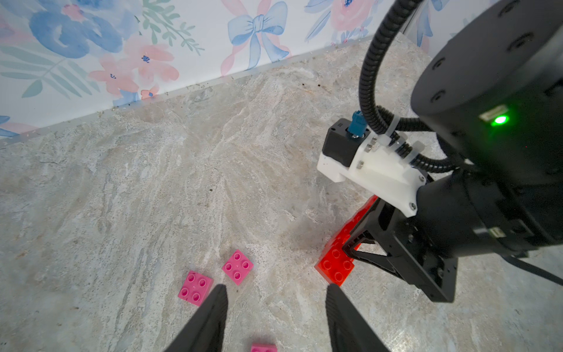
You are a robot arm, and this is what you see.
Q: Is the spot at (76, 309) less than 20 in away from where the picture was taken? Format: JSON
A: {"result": true}
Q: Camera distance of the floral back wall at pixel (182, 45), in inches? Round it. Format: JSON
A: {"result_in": 15}
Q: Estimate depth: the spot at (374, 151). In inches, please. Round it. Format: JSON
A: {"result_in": 6}
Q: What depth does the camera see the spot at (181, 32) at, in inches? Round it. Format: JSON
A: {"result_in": 15}
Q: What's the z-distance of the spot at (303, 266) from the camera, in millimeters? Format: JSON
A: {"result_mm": 295}
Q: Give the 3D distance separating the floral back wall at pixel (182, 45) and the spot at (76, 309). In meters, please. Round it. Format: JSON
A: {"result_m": 0.43}
